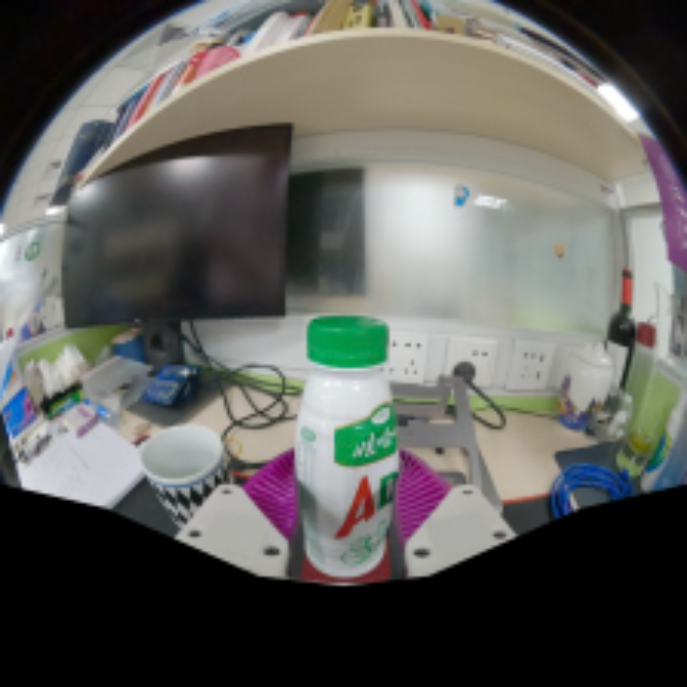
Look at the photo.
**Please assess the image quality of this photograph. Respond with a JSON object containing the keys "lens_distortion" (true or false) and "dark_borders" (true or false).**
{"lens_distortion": true, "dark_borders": true}

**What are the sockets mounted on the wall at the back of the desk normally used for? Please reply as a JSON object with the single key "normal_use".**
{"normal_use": "supplying electrical power to plugged-in devices"}

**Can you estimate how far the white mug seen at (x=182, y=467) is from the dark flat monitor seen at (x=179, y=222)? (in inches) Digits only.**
14.4

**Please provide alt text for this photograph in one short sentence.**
A wide-angle view of a cluttered desk with a white, green-capped bottle positioned between the jaws of a gripper.

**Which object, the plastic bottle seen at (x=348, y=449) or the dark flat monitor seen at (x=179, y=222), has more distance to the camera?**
dark flat monitor

